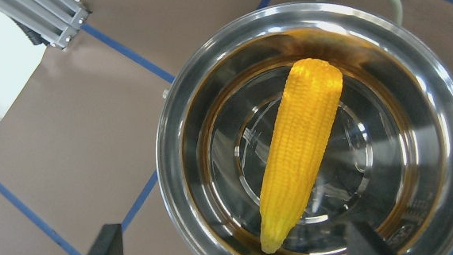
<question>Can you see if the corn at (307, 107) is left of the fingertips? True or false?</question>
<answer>false</answer>
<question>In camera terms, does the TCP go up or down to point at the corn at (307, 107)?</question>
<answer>up</answer>
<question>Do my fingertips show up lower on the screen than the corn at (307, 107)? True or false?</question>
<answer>true</answer>
